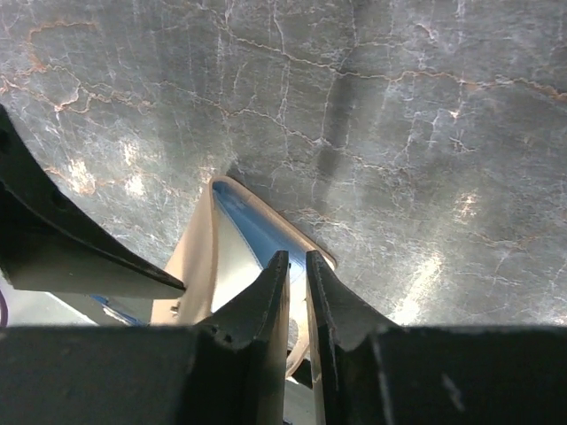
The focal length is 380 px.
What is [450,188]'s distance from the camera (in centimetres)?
14.6

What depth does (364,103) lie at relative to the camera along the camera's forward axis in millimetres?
146

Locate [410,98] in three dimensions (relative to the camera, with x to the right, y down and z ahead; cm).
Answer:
(4.6, -4.1, 13.6)

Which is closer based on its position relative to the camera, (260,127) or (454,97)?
(454,97)

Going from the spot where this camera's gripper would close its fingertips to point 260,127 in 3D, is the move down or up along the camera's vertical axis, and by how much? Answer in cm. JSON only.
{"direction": "up", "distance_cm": 5.7}

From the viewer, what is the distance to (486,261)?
0.155 meters

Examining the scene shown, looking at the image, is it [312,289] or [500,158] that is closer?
[312,289]

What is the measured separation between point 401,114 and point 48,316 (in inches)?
20.63

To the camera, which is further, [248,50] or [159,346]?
[248,50]

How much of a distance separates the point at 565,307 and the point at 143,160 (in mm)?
226

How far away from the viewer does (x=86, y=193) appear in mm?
290

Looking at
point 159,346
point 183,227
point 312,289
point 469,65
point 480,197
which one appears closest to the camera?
point 159,346

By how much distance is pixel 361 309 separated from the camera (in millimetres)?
86

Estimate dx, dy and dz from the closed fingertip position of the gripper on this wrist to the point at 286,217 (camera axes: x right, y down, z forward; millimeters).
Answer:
(-4, -15, 50)

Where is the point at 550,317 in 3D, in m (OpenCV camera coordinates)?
(0.112, 0.044, 0.153)

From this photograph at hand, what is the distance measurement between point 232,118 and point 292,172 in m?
0.038

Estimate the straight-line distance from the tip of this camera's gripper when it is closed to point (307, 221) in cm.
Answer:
4.6

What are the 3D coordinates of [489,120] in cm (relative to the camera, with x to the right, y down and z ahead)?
(7.0, -3.1, 12.6)

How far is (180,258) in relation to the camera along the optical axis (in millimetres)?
212

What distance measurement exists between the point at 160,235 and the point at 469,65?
0.715 feet

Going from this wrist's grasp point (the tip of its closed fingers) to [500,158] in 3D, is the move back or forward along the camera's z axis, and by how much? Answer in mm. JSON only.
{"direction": "back", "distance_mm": 18}

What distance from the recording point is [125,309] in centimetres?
36.5

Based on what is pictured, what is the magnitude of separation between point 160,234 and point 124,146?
0.065m

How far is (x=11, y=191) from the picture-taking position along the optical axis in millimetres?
123

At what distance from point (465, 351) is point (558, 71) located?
0.382 ft

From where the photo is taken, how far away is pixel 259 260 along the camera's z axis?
18.1cm

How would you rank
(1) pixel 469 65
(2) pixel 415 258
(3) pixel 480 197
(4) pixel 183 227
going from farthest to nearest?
(4) pixel 183 227
(2) pixel 415 258
(3) pixel 480 197
(1) pixel 469 65
